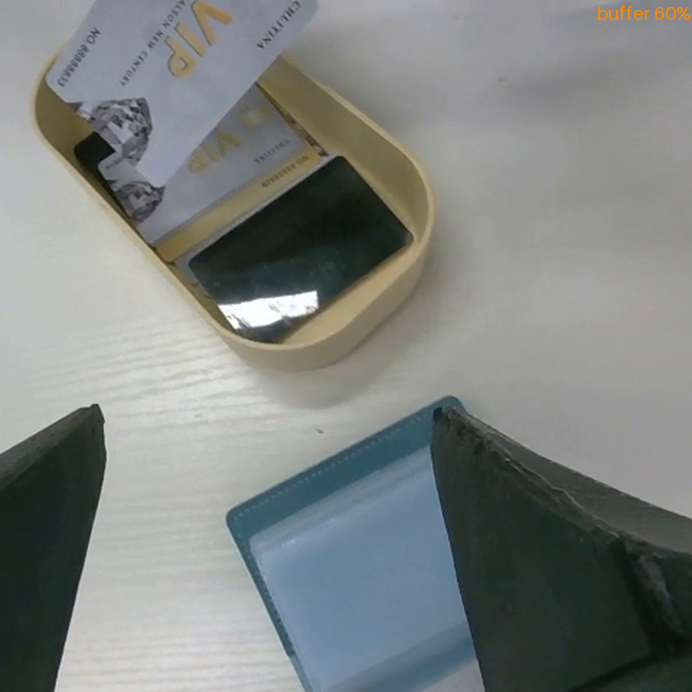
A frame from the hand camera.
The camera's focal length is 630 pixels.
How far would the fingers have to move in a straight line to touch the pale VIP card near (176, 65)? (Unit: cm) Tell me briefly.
About 12.8 cm straight-line.
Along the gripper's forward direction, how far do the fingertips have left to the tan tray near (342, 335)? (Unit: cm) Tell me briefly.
About 7.1 cm along the axis.
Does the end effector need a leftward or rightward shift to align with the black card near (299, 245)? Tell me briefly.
Pretty sure it's right.
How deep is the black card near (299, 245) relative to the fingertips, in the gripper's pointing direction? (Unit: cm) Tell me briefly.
Roughly 12.6 cm ahead of the tips.
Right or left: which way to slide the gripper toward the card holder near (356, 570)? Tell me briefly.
Right!
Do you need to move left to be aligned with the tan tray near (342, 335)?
No
